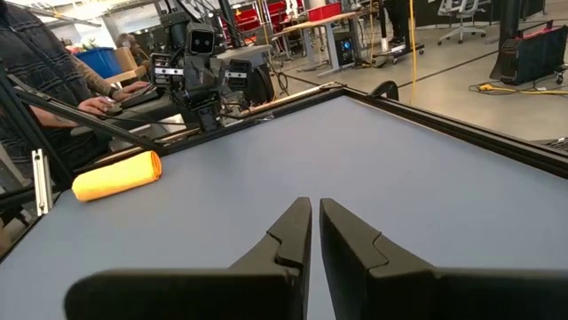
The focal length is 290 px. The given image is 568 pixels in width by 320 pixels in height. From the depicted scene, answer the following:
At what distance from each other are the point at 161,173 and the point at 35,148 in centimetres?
31.5

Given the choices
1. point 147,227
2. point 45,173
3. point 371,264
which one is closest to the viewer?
point 371,264

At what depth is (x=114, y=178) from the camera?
55.2cm

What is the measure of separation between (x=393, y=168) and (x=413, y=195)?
0.220ft

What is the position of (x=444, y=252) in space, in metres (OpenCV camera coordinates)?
(0.145, 0.083, 0.265)

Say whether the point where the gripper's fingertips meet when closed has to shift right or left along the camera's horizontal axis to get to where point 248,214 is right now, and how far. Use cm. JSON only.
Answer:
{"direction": "left", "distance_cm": 6.3}

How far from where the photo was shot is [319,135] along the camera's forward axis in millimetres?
565

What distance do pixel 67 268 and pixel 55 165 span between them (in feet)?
1.306

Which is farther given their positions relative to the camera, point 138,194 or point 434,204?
point 138,194

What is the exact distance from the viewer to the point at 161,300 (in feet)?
0.115

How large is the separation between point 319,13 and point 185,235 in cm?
380.1

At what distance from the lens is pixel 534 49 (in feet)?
7.480

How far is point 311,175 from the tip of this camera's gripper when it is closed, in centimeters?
33.3

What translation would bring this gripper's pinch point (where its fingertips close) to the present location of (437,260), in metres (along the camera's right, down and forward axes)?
(0.125, 0.071, 0.151)

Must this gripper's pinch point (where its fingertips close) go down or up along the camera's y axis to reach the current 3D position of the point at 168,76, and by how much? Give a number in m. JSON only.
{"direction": "up", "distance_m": 0.185}

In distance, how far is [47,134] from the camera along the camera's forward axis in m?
0.666

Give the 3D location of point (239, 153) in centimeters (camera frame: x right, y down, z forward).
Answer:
(-9.5, -1.6, 57.6)

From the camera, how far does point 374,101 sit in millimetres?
640

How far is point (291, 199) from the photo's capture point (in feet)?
1.303

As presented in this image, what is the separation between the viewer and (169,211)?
44.1cm

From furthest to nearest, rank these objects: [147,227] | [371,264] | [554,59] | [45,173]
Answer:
[554,59] > [45,173] > [147,227] > [371,264]

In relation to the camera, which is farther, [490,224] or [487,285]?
[490,224]

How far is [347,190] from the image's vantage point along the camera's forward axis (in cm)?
38.5

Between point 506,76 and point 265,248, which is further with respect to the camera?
point 506,76

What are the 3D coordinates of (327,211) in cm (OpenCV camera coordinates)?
(1.3, 1.6, 9.2)

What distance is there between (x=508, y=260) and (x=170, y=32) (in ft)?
2.024

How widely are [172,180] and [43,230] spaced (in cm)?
21.9
